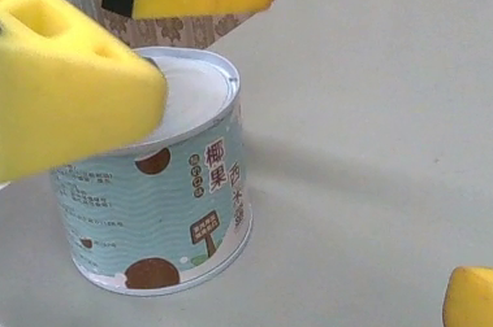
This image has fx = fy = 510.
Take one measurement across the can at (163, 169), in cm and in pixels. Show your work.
Physical size ≈ 6.6 cm
Edges: (53, 179), (243, 163)
Apparent size = √((243 - 53)² + (179 - 163)²) = 191 px
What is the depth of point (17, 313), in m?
0.179
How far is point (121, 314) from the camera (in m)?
0.174
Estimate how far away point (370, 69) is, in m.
0.303
